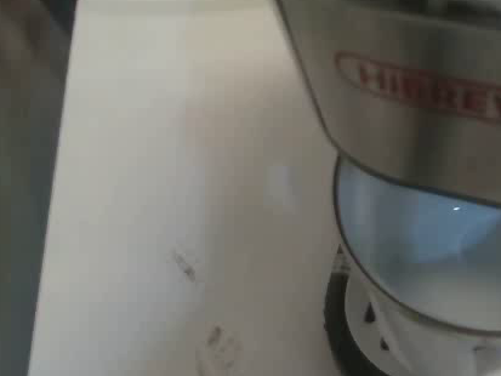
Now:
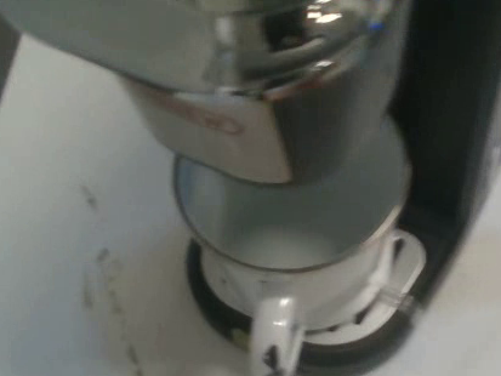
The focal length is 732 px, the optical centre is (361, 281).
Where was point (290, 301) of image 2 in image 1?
out of view
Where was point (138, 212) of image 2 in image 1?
[249, 275]
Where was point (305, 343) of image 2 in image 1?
out of view
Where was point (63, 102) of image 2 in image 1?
[134, 157]
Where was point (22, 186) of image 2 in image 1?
[102, 265]
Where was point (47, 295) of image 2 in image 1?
out of view
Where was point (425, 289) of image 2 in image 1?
out of view
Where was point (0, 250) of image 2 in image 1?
[89, 348]
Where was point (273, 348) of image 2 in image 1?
out of view
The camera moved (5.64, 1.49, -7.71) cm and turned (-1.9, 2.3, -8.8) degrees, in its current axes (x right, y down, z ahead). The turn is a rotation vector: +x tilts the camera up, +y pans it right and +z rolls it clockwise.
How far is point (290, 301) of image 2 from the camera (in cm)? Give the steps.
Match in image 1: out of view, so can't triangulate
Estimated depth ≈ 27.0 cm
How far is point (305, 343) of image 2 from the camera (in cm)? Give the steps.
Match in image 1: out of view, so can't triangulate
Estimated depth ≈ 32.4 cm
